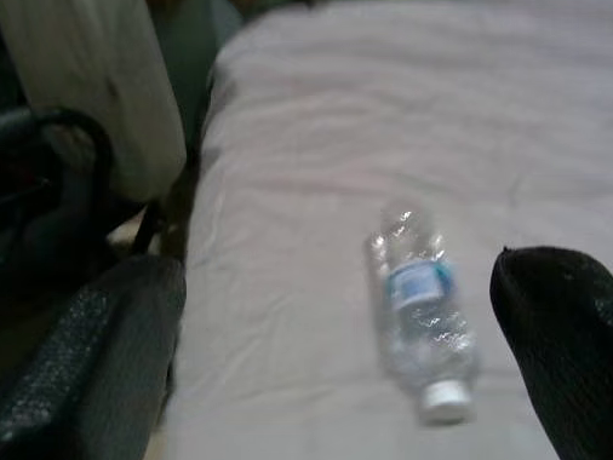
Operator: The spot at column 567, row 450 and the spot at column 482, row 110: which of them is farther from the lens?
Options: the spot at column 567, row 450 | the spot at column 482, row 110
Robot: the spot at column 482, row 110
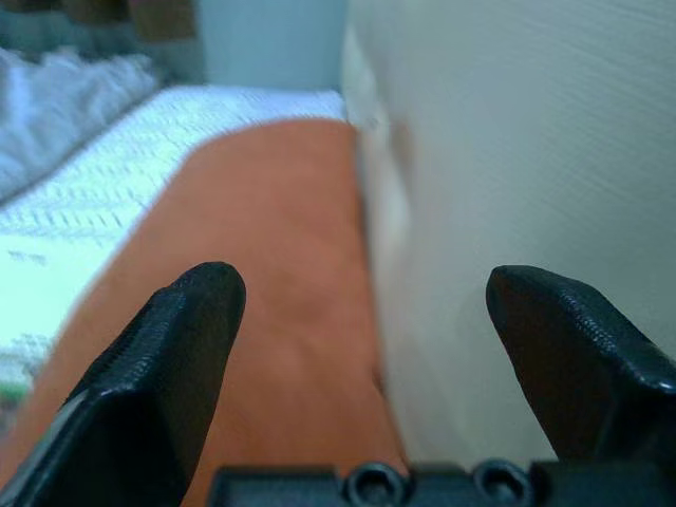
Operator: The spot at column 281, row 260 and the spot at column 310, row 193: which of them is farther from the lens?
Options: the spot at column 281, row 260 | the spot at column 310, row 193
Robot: the spot at column 310, row 193
